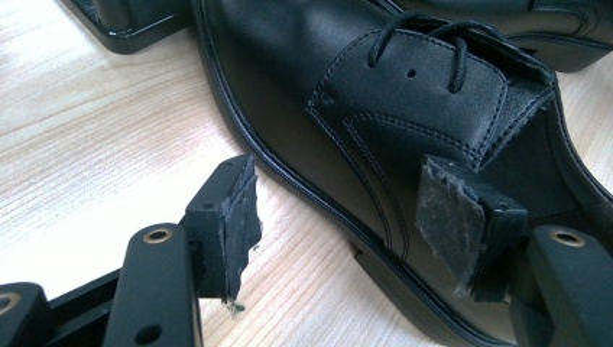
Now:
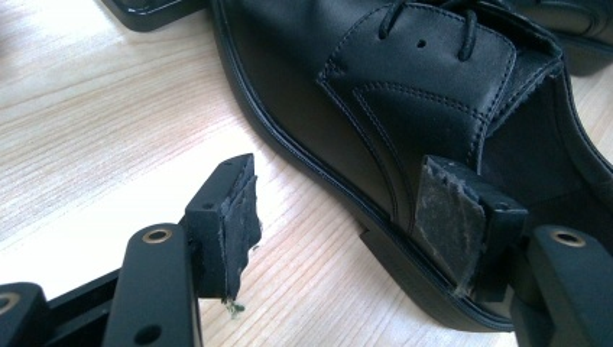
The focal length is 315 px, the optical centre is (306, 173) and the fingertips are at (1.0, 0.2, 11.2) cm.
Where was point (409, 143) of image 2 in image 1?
[401, 176]
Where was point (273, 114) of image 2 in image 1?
[263, 139]
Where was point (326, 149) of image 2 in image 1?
[317, 174]
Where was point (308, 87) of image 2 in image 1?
[298, 114]
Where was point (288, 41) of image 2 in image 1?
[275, 65]
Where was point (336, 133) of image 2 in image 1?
[326, 161]
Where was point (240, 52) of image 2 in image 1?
[227, 74]
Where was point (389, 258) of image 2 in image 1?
[384, 279]
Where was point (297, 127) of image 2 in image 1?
[287, 152]
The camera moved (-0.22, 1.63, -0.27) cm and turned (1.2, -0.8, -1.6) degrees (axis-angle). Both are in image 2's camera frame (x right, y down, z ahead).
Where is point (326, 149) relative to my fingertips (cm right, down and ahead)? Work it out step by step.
Match in image 1: (317, 174)
Lens distortion: small
With the camera's turn undone = (317, 174) rotated by (-1.2, 0.8, 1.6) degrees = (321, 181)
Shift in y = 181 - 149 = 32 px
Pixels from centre = 181 - 173 = 8 px
Depth = (focal length × move down - pixels from centre × move ahead) / shift = (315 × 1.63 - 8 × (-0.27)) / 32 = (513.45 - (-2.16)) / 32 = 515.61 / 32 = 16.1 cm
Right of the camera = (x - centre x) × depth / focal length = (326 - 306) × 16.1 / 315 = 1.0 cm
Down from the camera = (y - centre y) × depth / focal length = (149 - 173) × 16.1 / 315 = -1.2 cm
Offset = (right, down, depth) - fingertips = (1.0, -1.2, 16.1) - (1.0, 0.2, 11.2) = (0.0, -1.4, 4.9) cm
Would the fingertips close on that exact spot? no
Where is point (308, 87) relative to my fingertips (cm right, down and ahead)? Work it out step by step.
Match in image 1: (298, 114)
Lens distortion: small
With the camera's turn undone = (298, 114) rotated by (-1.2, 0.8, 1.6) degrees = (304, 121)
Shift in y = 121 - 87 = 34 px
Pixels from centre = 121 - 173 = -52 px
Depth = (focal length × move down - pixels from centre × move ahead) / shift = (315 × 1.63 - (-52) × (-0.27)) / 34 = (513.45 - 14.04) / 34 = 499.41 / 34 = 14.7 cm
Right of the camera = (x - centre x) × depth / focal length = (308 - 306) × 14.7 / 315 = 0.1 cm
Down from the camera = (y - centre y) × depth / focal length = (87 - 173) × 14.7 / 315 = -4.0 cm
Offset = (right, down, depth) - fingertips = (0.1, -4.0, 14.7) - (1.0, 0.2, 11.2) = (-0.9, -4.2, 3.5) cm
Would the fingertips close on that exact spot? no
